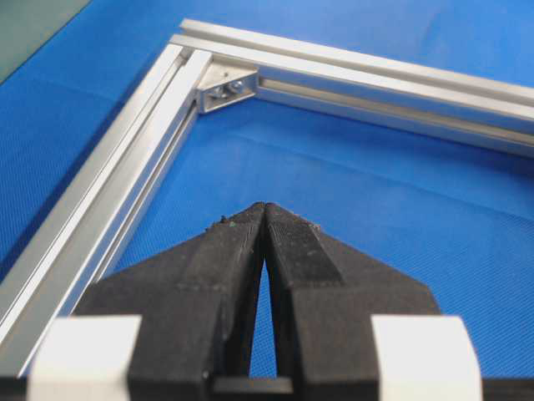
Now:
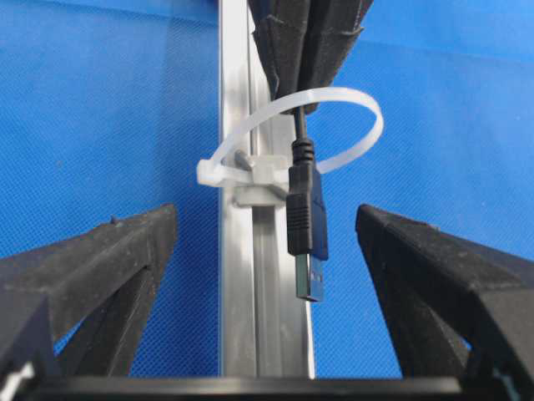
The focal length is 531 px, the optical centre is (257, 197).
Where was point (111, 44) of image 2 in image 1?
[509, 246]
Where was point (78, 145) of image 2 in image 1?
[491, 339]
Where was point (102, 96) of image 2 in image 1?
[507, 295]
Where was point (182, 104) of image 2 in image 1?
out of view
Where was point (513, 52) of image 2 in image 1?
out of view
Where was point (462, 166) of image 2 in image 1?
out of view
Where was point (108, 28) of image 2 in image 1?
[505, 230]
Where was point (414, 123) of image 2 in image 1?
out of view
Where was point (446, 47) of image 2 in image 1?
out of view
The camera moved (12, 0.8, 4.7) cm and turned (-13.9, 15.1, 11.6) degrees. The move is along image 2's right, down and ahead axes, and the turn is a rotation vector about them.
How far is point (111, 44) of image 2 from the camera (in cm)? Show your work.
Same point in image 1: (509, 246)
Lens distortion: small
Corrected for the turn = (509, 246) rotated by (13.9, -15.1, -11.6) degrees = (348, 83)
Disparity in x = 348 - 111 = 237 px
Pixels from centre = 348 - 257 = 91 px
Depth = (focal length · move right - pixels from centre · move ahead) / disparity = (531 · 12 - 91 · 4.7) / 237 = (6372 - 427.7) / 237 = 5944.3 / 237 = 25.1 cm
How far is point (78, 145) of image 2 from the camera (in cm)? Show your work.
Same point in image 1: (491, 339)
Lens distortion: small
Corrected for the turn = (491, 339) rotated by (13.9, -15.1, -11.6) degrees = (343, 170)
Disparity in x = 343 - 78 = 265 px
Pixels from centre = 343 - 257 = 86 px
Depth = (focal length · move right - pixels from centre · move ahead) / disparity = (531 · 12 - 86 · 4.7) / 265 = (6372 - 404.2) / 265 = 5967.8 / 265 = 22.5 cm
